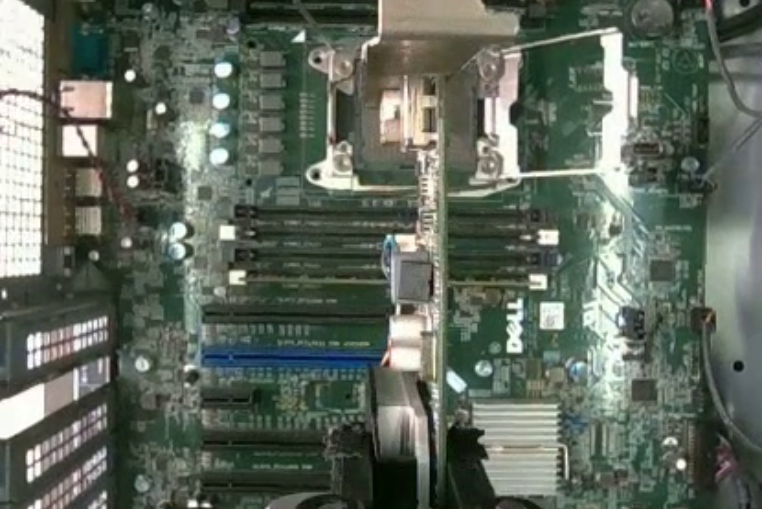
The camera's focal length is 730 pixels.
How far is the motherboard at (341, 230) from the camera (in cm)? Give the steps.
Actual size ≈ 29.8 cm
Edges: (76, 233), (704, 226)
Size in pixels = sqrt((704 - 76)^2 + (233 - 226)^2) = 628 px
Depth = focal length * actual size / size in pixels = 730 * 29.8 / 628 = 34.6 cm
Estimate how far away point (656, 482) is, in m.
0.35
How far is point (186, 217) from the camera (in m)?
0.35
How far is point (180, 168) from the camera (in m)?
0.35
